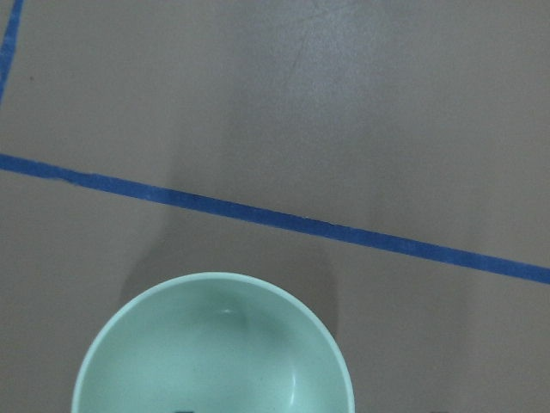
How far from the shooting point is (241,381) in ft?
0.768

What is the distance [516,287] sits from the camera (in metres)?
0.248

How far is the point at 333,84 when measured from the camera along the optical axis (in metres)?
0.254

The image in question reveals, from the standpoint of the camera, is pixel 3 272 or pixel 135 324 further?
pixel 3 272

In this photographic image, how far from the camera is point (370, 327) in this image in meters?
0.244

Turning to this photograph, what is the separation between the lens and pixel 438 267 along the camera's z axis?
24.7 cm

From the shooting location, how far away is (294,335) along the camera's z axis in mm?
218

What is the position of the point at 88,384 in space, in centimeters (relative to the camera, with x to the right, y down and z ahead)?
(-9.2, 8.7, 19.4)

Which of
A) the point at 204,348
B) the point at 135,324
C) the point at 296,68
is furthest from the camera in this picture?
the point at 296,68

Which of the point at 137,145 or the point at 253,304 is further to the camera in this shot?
the point at 137,145

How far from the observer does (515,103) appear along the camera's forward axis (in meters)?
0.255

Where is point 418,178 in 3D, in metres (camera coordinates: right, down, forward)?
(0.090, -0.017, 0.251)

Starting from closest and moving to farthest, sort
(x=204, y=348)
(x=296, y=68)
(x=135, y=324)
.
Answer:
(x=135, y=324) < (x=204, y=348) < (x=296, y=68)

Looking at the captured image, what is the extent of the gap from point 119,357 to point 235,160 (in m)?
0.128

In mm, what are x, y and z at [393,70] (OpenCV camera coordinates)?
(75, -87, 255)

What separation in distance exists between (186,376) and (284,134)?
15.6cm

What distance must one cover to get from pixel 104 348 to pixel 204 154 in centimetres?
12.2

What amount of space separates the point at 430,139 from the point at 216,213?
14.3 cm

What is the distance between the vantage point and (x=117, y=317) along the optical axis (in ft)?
0.635

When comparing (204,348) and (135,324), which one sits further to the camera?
(204,348)

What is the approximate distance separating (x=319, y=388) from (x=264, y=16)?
8.92 inches

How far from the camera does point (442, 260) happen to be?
248mm

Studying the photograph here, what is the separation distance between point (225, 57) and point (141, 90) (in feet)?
0.189
